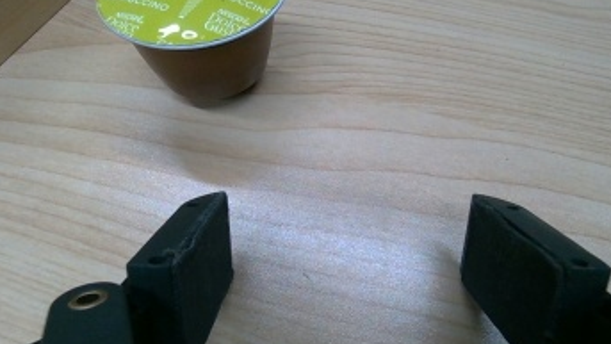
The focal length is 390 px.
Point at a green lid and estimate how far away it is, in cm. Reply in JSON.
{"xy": [171, 22], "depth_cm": 10.0}
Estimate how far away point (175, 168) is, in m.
0.122
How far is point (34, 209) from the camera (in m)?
0.115
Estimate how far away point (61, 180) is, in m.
0.119
